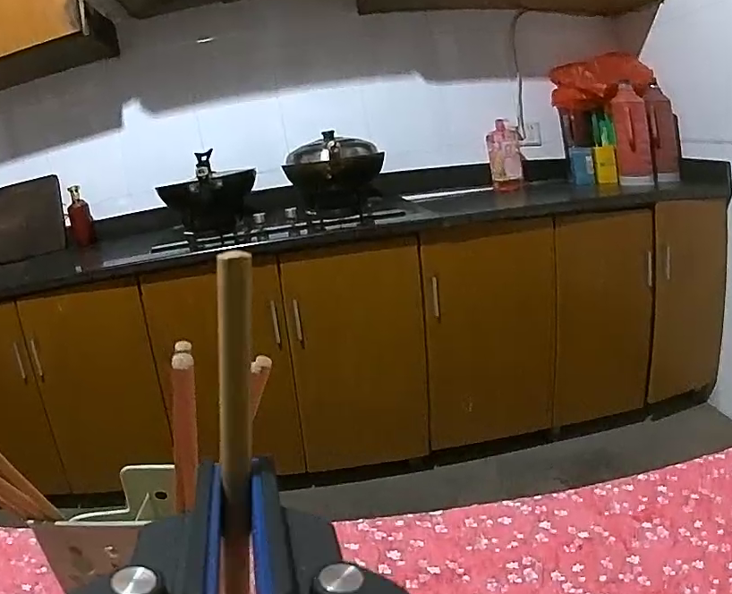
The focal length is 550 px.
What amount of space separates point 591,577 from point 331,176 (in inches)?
54.30

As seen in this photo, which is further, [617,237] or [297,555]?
[617,237]

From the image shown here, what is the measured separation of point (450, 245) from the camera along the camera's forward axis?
4.882 feet

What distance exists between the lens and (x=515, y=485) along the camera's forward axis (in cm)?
151.9

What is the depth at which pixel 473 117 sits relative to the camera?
1.987m

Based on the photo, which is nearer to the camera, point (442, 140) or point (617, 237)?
point (617, 237)

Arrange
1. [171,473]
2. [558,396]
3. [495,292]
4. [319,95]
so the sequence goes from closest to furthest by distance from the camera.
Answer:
[171,473]
[495,292]
[558,396]
[319,95]

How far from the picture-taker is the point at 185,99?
5.950ft

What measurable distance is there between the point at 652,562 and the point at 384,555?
0.802 ft

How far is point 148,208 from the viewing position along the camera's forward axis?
6.140 ft

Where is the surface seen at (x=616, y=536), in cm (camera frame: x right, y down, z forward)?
(24.0, 20.6, 43.2)

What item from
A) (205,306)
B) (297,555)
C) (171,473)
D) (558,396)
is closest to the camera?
(297,555)

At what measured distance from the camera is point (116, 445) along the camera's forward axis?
1.463 metres

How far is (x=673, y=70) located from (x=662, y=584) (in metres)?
1.996

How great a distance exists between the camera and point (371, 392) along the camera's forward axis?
1.551 metres

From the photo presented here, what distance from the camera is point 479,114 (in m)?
1.990

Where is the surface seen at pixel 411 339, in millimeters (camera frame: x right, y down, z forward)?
(127, 116, 1531)

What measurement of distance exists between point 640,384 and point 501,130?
1.004 meters

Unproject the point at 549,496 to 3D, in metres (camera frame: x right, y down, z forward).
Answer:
(0.192, 0.191, 0.506)

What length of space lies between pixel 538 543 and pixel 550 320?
1.223m

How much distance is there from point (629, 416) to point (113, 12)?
2.266m

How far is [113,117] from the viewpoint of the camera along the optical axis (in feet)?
5.841

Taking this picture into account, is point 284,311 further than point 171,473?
Yes
